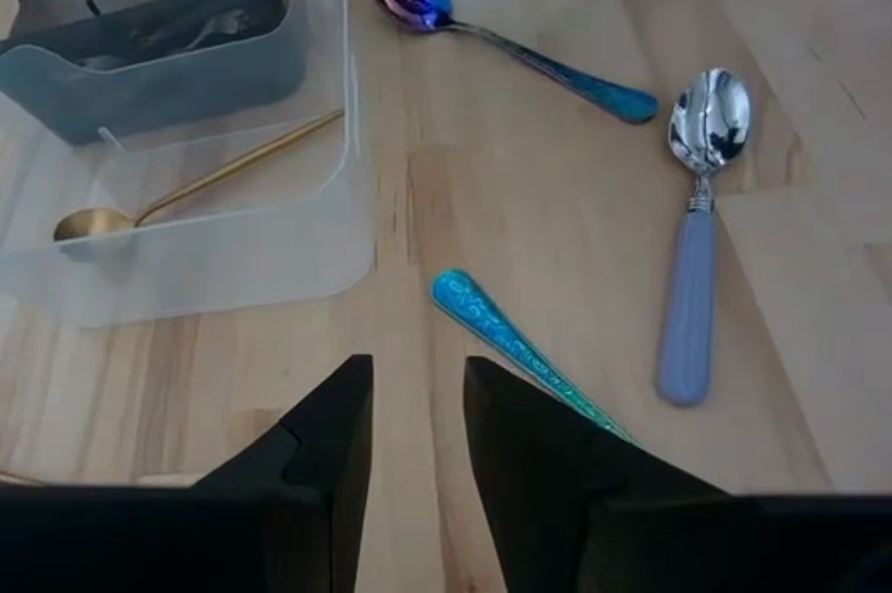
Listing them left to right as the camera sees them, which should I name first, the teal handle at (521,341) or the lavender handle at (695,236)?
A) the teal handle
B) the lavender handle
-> A
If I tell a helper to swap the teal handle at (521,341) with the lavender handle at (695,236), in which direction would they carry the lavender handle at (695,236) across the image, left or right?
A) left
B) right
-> A
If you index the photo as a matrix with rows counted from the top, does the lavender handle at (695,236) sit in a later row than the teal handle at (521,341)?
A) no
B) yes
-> A
